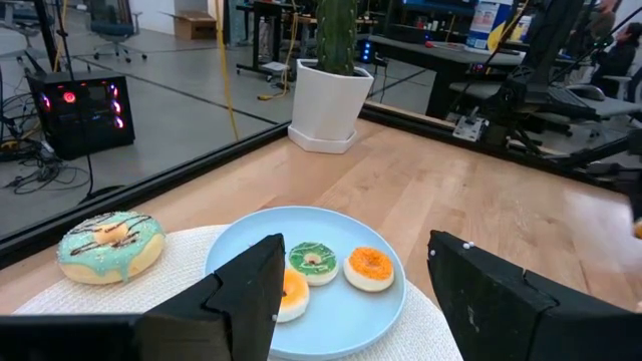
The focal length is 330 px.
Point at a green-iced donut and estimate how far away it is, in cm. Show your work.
Pixel: (311, 257)
Edges: (298, 244), (331, 278)
Size in the image = √((331 − 298)² + (278 − 244)²) = 47 px
Actual size ≈ 4.9 cm
Depth = focal length × actual size ÷ size in the image = 330 × 4.9 ÷ 47 = 34.4 cm
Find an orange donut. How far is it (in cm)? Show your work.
Pixel: (368, 270)
Edges: (344, 269), (393, 269)
Size in the image = 393 − 344 = 49 px
Actual size ≈ 4.8 cm
Depth = focal length × actual size ÷ size in the image = 330 × 4.8 ÷ 49 = 32.3 cm
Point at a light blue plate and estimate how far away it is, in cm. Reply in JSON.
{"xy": [348, 317], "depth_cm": 28.5}
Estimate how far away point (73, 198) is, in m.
1.696
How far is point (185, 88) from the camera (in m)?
3.570
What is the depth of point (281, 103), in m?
3.530
